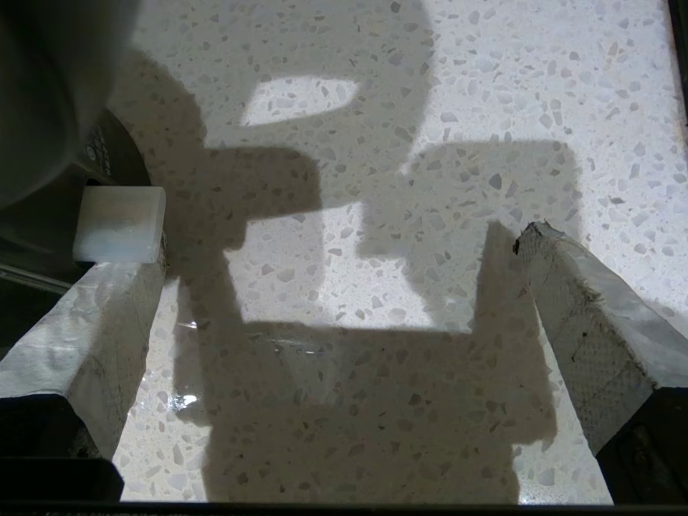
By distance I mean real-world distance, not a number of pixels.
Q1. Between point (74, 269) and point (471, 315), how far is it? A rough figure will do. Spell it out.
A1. four inches

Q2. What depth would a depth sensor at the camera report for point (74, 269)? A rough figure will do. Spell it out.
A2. four inches

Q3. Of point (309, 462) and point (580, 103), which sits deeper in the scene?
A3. point (580, 103)

